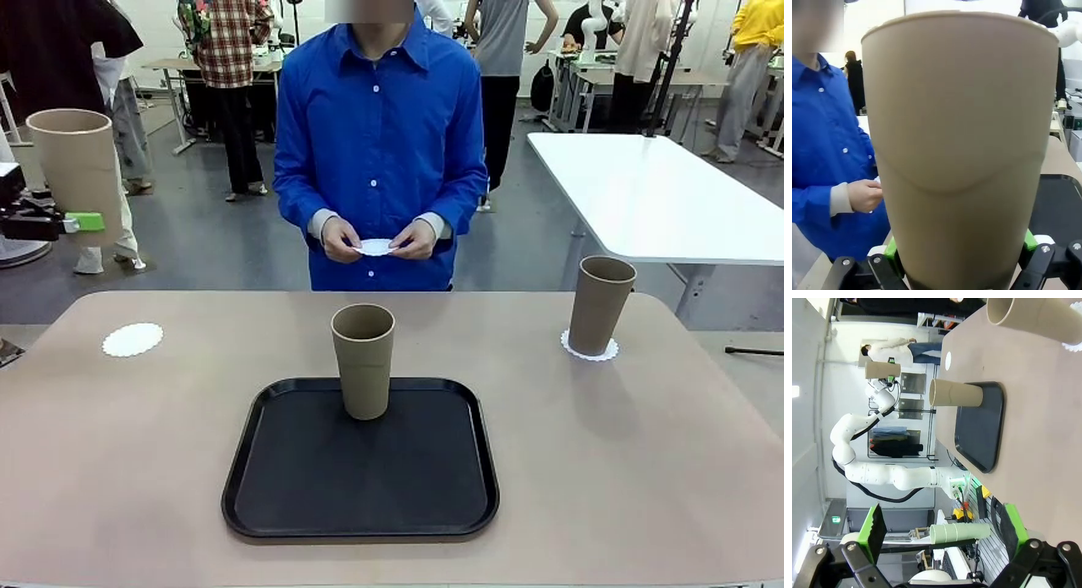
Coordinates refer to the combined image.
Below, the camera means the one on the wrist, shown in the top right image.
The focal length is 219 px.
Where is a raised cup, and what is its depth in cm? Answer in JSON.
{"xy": [959, 139], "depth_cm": 6.0}
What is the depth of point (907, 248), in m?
0.084
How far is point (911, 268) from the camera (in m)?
0.088
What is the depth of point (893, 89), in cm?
5.8
